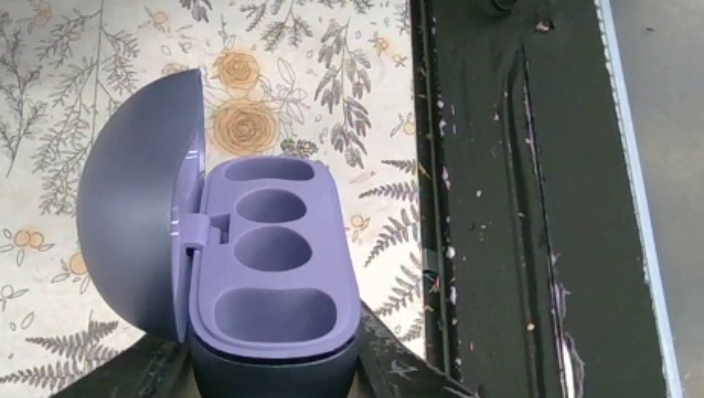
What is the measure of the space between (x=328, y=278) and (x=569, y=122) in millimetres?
370

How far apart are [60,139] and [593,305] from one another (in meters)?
0.331

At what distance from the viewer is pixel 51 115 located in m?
0.386

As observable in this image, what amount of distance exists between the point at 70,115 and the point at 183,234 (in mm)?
321

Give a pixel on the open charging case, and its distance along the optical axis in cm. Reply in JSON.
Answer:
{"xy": [265, 276], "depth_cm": 10.4}

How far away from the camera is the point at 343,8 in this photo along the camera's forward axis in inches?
17.79

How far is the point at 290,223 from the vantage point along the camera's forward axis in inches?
4.58

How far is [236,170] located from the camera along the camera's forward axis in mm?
135

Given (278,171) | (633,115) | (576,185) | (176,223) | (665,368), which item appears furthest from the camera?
(633,115)

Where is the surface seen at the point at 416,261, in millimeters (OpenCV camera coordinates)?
(37, 37, 390)

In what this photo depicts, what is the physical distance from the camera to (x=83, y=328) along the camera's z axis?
341mm

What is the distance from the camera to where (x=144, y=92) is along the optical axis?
4.52 inches

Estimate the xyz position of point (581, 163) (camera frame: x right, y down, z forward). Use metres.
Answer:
(0.143, -0.022, 0.430)

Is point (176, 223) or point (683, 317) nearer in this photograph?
point (176, 223)

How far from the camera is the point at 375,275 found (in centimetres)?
38.2

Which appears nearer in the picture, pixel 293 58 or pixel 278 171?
pixel 278 171

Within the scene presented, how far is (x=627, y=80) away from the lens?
46.3cm
